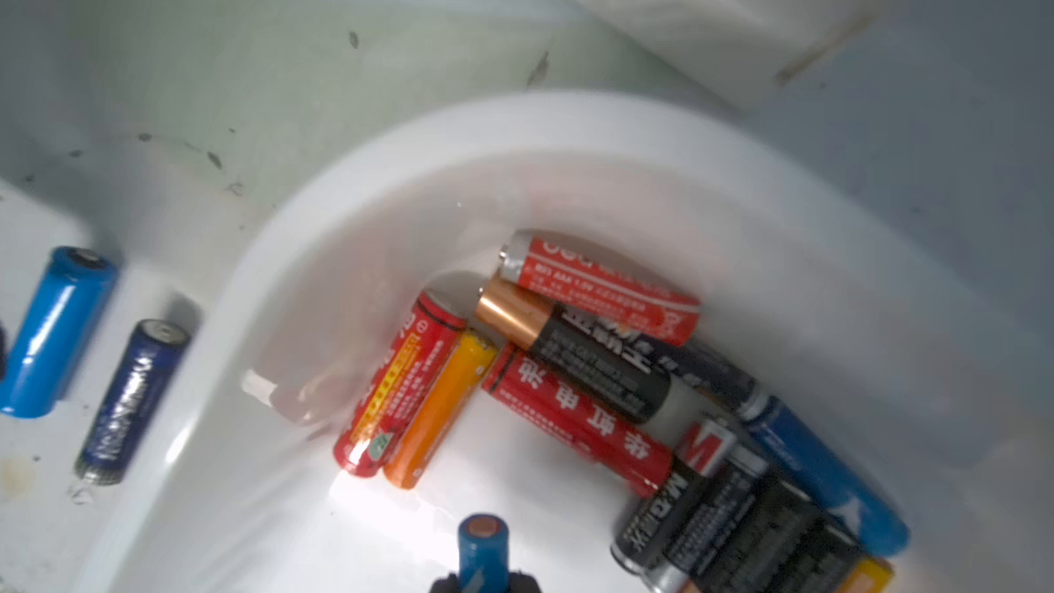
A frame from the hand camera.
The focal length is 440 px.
The estimated length of the blue battery near (79, 276) is 2.0 inches.
